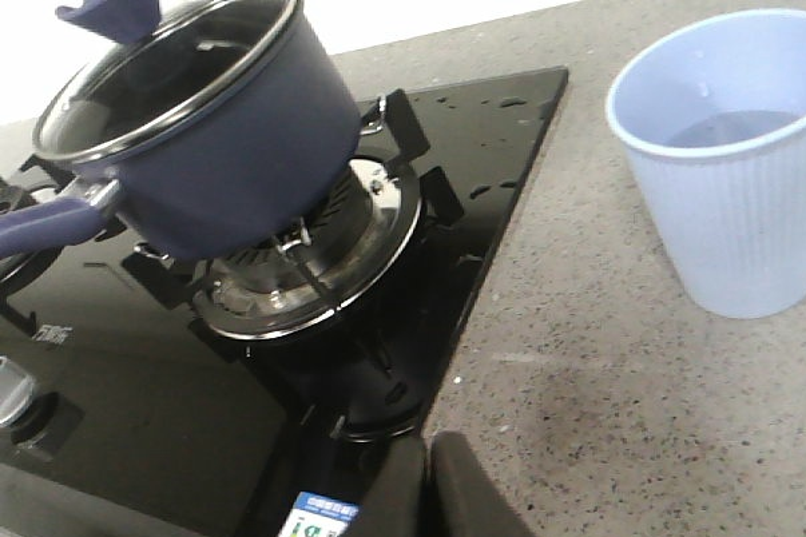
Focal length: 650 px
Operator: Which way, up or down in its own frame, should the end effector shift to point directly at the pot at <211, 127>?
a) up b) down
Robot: a)
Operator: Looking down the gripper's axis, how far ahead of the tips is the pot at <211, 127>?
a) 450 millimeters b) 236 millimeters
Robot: b)
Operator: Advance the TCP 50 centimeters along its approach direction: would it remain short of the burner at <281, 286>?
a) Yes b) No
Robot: b)
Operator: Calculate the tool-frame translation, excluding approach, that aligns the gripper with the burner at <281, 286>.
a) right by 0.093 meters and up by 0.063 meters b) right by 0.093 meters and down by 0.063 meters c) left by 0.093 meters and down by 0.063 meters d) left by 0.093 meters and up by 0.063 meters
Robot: c)
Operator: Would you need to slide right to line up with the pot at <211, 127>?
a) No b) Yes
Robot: a)
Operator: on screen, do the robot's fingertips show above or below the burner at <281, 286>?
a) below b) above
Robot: a)
